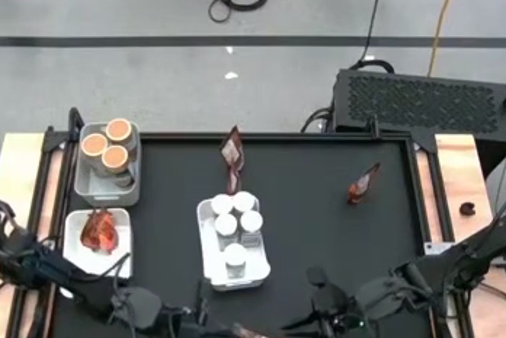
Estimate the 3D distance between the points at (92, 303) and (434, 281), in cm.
55.6
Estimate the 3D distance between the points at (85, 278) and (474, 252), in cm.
61.9
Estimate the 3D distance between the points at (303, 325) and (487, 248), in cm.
32.6
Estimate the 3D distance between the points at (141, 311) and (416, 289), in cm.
44.2
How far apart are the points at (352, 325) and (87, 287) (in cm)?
44.7
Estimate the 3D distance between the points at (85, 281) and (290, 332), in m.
0.365
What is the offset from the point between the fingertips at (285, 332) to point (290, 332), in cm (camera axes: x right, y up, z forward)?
0.7, 0.3, -1.0
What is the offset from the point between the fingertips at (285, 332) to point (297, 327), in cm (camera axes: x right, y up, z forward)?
2.0, 1.3, -0.9
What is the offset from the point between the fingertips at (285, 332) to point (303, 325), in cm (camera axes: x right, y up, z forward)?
3.0, 1.5, -0.7
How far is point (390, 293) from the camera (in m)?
0.697
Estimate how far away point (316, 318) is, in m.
0.822
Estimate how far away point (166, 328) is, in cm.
78.1
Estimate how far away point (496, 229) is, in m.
0.698
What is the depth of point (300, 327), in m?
0.830
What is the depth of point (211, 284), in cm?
78.6
